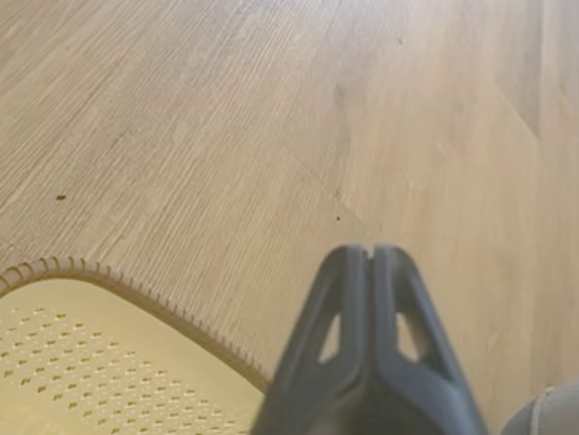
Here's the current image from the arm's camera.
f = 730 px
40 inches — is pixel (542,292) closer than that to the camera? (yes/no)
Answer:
No
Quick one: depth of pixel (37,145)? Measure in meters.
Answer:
Roughly 0.628 meters from the viewpoint.
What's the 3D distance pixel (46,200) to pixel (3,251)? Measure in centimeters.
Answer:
That's roughly 6.0 centimeters.
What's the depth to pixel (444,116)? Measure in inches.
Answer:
The depth is 46.8 inches.
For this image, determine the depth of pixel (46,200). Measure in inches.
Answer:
The depth is 24.2 inches.
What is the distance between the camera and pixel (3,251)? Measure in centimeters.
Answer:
57.4 centimeters from the camera.
